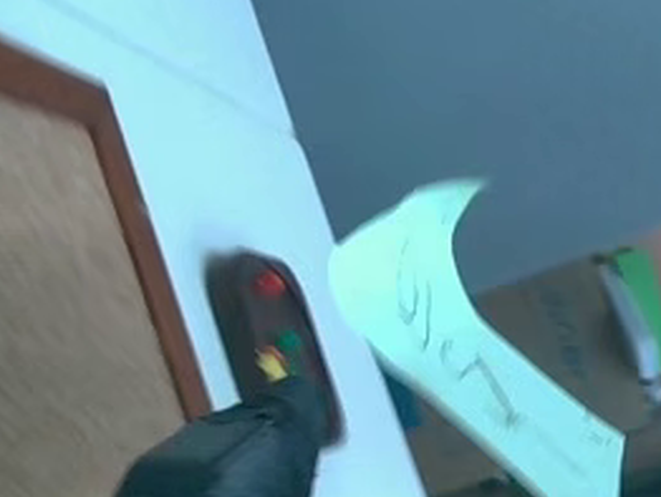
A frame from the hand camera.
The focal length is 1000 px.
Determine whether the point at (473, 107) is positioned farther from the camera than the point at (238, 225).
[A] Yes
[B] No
A
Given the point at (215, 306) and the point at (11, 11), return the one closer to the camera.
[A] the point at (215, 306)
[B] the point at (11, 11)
B
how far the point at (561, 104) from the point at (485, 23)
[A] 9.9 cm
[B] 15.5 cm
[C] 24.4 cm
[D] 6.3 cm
A
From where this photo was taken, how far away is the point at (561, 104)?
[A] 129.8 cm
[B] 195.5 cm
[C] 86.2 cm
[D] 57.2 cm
C
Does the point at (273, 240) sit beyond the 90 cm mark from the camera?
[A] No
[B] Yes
A
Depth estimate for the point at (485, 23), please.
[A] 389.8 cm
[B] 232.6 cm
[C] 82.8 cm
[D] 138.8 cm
C
